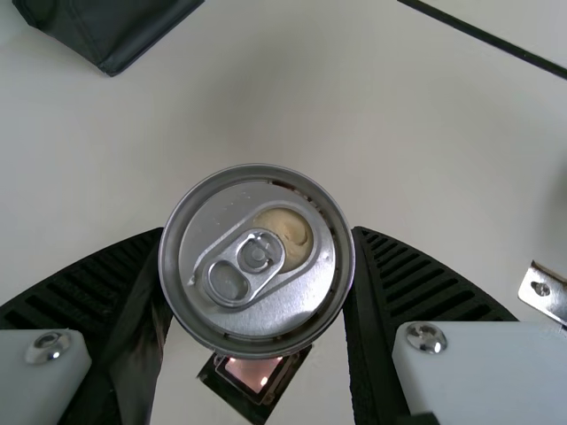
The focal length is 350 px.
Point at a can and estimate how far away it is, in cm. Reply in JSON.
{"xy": [257, 245], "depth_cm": 9.9}
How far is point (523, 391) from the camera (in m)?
0.057
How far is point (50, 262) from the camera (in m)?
0.281
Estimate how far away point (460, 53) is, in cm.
38.4
